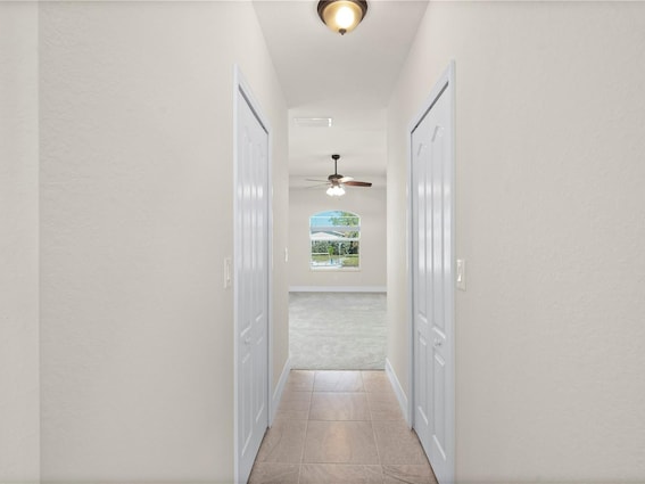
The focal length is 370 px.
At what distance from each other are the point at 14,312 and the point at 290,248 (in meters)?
9.18

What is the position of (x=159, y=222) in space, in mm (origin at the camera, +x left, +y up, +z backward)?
(454, 54, -1036)

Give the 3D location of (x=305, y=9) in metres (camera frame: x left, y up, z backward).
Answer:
(0.10, 1.36, -2.16)

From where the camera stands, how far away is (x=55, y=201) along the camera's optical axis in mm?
666

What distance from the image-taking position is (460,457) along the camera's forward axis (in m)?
1.64

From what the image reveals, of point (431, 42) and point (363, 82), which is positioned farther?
point (363, 82)

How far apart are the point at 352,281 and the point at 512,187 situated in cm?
868

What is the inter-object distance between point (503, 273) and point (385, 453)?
1638 millimetres

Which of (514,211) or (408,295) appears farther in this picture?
(408,295)

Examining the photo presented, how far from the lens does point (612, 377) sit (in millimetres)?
740

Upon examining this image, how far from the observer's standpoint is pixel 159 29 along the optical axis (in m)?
1.04

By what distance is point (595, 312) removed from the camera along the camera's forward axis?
782 mm

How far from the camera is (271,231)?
2.73m

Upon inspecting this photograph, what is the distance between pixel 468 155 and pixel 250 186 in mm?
1191

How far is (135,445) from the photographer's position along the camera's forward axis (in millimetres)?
916

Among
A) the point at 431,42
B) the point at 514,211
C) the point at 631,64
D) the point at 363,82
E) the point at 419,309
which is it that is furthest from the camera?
the point at 363,82

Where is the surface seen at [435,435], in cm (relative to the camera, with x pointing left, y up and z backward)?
(-63, -108, -206)

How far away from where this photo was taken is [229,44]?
1685 millimetres

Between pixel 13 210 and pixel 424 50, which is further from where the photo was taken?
pixel 424 50

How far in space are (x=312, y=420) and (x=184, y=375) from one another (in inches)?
70.8

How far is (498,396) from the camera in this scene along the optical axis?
1.25 metres

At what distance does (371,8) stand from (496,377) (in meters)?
2.04

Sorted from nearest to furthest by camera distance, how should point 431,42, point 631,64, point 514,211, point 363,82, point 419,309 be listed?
1. point 631,64
2. point 514,211
3. point 431,42
4. point 419,309
5. point 363,82
